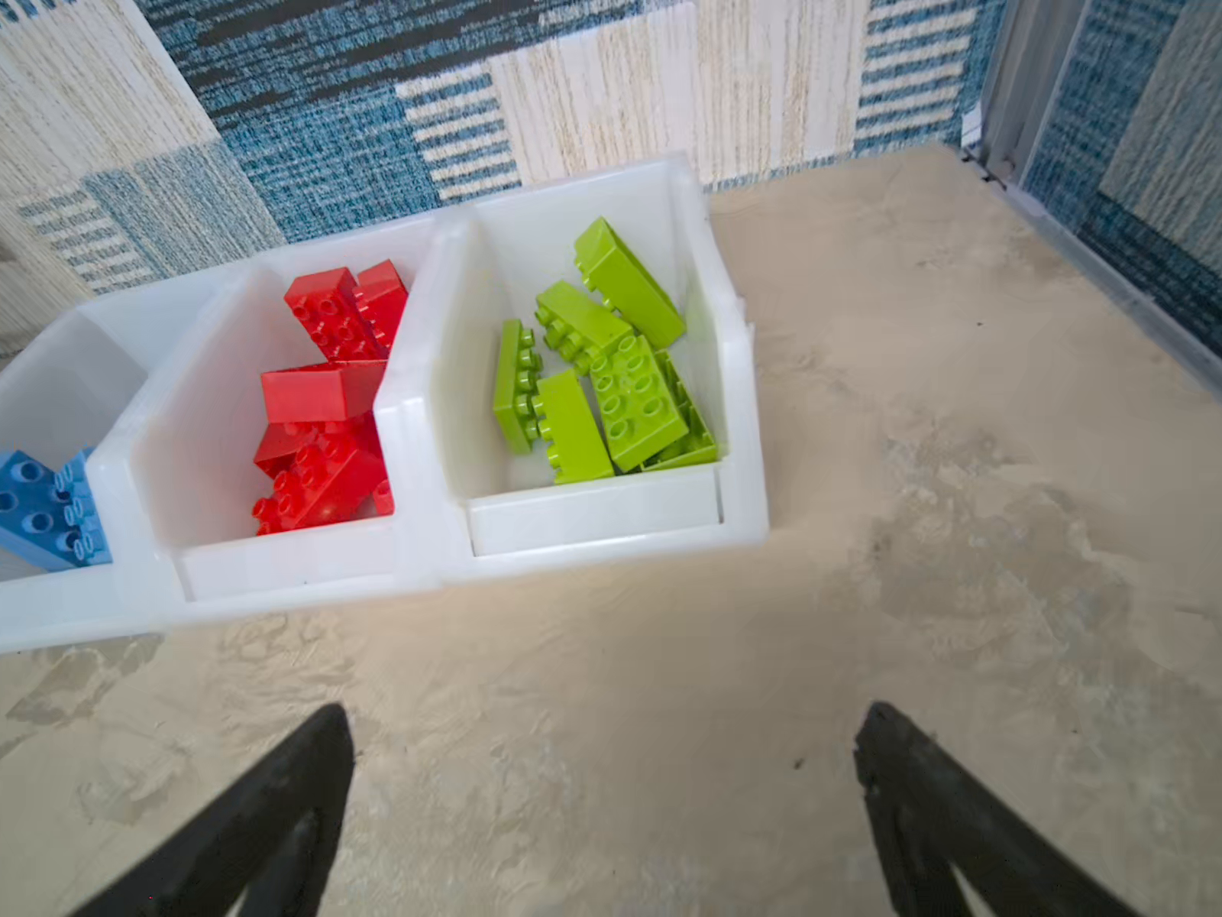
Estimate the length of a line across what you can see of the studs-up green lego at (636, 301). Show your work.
True size ≈ 6.8 cm
Edges: (581, 235), (670, 343)
Size in pixels = √((670 − 581)² + (343 − 235)²) = 140 px
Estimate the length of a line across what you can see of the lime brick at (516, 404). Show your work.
True size ≈ 6.6 cm
Edges: (514, 451), (520, 321)
Size in pixels = √((520 − 514)² + (451 − 321)²) = 130 px
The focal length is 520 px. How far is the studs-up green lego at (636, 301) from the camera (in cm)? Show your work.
Distance from the camera = focal length × true size ÷ size in pixels = 520 × 6.8 ÷ 140 = 25.3 cm
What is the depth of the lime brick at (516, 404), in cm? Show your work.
Distance from the camera = focal length × true size ÷ size in pixels = 520 × 6.6 ÷ 130 = 26.4 cm
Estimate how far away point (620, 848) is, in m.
0.157
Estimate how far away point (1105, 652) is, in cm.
16.1
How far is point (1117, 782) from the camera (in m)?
0.143
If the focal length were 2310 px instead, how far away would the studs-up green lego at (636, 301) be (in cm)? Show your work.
Distance from the camera = focal length × true size ÷ size in pixels = 2310 × 6.8 ÷ 140 = 112.2 cm
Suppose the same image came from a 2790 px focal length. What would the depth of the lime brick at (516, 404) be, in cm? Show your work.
Distance from the camera = focal length × true size ÷ size in pixels = 2790 × 6.6 ÷ 130 = 141.6 cm
